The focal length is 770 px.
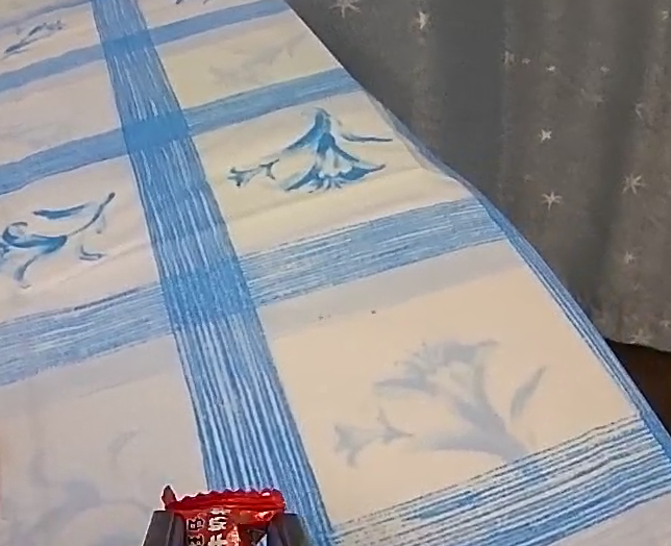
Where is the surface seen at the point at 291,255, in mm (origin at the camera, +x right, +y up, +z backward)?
(-15, 6, -272)

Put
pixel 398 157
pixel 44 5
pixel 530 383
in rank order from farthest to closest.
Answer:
1. pixel 44 5
2. pixel 398 157
3. pixel 530 383

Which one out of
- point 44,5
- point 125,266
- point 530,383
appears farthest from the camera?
point 44,5

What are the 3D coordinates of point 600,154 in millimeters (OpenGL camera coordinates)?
(362, 164, -1011)

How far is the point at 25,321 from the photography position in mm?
258

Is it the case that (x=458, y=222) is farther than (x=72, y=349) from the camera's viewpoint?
Yes

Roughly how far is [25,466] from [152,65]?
0.25m

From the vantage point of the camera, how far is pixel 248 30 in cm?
41.3

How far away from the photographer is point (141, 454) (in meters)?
0.22

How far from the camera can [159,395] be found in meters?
0.23

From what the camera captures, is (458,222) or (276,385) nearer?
(276,385)

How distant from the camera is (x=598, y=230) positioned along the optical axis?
1086 mm

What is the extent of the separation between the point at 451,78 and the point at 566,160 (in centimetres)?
26.5

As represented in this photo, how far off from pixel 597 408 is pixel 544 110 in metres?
0.83

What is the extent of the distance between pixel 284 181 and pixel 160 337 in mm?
86

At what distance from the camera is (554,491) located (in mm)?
196

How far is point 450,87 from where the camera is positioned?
85.2 cm

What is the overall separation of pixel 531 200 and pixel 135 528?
944 millimetres

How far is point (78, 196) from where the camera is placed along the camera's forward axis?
31.1cm

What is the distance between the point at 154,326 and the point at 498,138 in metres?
0.82

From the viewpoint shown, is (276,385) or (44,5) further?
(44,5)

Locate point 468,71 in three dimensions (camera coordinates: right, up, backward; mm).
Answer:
(156, 231, -868)

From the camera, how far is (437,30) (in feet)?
2.56
